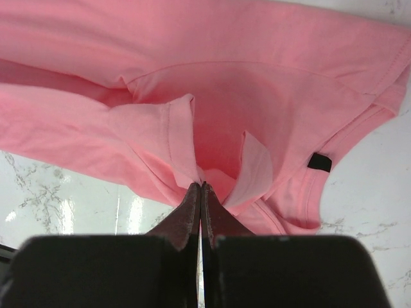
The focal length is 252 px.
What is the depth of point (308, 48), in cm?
21.0
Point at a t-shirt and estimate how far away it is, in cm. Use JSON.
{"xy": [211, 96], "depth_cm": 23.9}
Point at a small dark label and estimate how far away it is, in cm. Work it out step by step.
Location: (319, 162)
Endpoints: (309, 159), (331, 165)
Size in the image = √((331 - 309)² + (165 - 159)²) = 23 px
Real size ≈ 2.1 cm
Depth = focal length × real size / size in the image = 252 × 2.1 / 23 = 23.0 cm
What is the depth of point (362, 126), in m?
0.227
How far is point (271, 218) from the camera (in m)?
0.285
